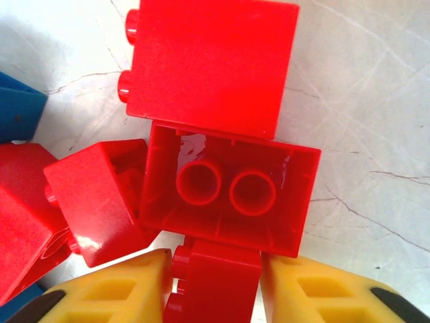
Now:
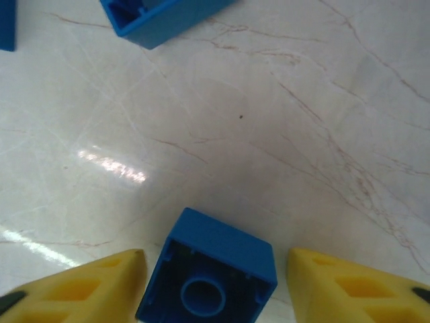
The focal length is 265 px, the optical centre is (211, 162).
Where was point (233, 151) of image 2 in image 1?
out of view
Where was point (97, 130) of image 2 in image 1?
out of view
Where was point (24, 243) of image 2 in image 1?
out of view
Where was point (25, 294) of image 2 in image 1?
on the gripper
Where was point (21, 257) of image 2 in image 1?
out of view
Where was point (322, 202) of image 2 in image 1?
out of view
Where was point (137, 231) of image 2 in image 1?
out of view
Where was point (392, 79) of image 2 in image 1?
out of view
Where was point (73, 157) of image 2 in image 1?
out of view
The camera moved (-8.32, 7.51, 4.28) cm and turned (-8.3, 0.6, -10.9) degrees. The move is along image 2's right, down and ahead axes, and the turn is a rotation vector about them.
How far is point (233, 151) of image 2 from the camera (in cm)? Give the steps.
Match in image 1: out of view, so can't triangulate
Estimated depth ~ 8.6 cm
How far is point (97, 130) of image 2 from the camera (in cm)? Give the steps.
Match in image 1: out of view, so can't triangulate
Estimated depth ~ 9.1 cm
